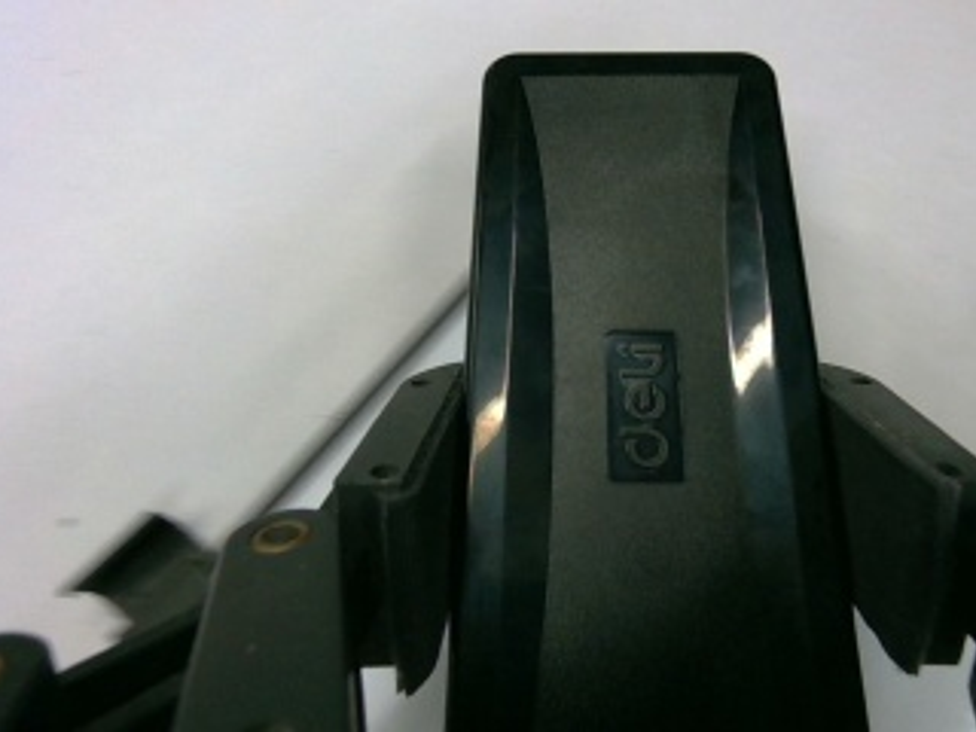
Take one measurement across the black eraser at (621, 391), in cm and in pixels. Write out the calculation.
Physical span ≈ 4.4 cm
Endpoints: (471, 391), (818, 391)
Span in the image = 818 - 471 = 347 px
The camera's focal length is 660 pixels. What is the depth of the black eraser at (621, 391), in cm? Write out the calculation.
Distance from the camera = focal length · physical span / span in the image = 660 · 4.4 / 347 = 8.4 cm
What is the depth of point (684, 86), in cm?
9.8
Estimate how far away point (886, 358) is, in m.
0.128
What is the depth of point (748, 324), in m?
0.086
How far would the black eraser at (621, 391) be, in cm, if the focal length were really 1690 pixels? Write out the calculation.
Distance from the camera = focal length · physical span / span in the image = 1690 · 4.4 / 347 = 21.4 cm
